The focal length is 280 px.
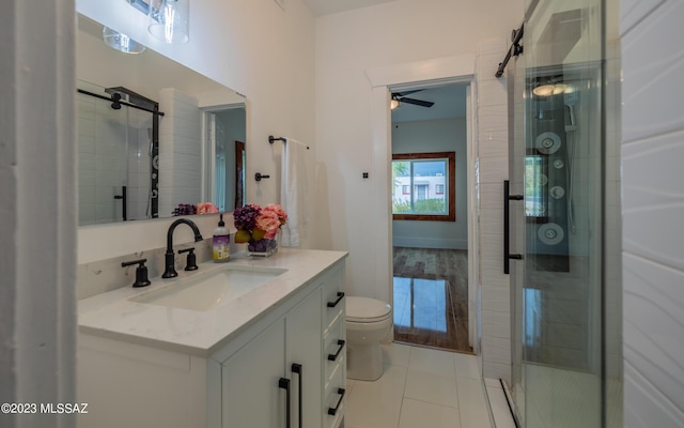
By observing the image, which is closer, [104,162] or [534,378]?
[104,162]

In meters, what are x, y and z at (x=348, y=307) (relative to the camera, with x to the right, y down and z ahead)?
(0.05, 0.63, 1.90)

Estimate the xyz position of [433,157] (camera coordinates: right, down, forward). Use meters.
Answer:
(1.87, -1.15, 5.79)

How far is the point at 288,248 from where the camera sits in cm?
171

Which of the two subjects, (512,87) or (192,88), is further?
(512,87)

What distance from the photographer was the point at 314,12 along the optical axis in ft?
7.82

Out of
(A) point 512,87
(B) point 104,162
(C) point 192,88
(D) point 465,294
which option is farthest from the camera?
(D) point 465,294

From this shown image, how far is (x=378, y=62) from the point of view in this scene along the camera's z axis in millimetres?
2285

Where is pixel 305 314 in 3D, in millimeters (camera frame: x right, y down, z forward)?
(-130, 352, 997)

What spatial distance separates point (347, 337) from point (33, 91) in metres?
1.80

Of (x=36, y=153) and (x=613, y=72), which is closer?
(x=36, y=153)

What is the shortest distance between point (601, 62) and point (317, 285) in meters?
1.15

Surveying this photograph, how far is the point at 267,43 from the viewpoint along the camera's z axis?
5.97ft

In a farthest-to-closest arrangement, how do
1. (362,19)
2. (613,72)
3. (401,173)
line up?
(401,173), (362,19), (613,72)

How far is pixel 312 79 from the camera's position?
7.88 ft

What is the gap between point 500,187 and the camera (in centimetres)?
178

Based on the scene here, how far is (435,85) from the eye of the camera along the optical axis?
217cm

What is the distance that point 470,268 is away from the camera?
215cm

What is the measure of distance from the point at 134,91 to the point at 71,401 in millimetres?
1084

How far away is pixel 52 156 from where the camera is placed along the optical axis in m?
0.27

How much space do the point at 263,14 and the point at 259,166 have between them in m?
0.96

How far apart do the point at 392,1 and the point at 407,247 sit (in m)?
4.67

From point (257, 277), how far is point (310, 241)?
1.10m
